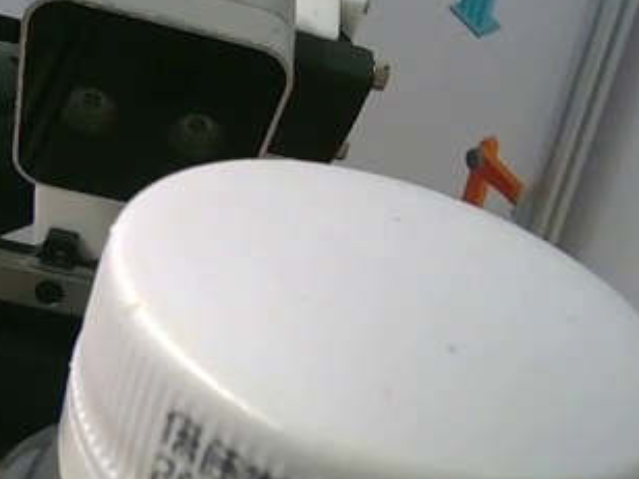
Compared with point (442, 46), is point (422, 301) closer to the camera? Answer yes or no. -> yes
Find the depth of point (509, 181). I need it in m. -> 0.928 metres
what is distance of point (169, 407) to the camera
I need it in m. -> 0.050 metres
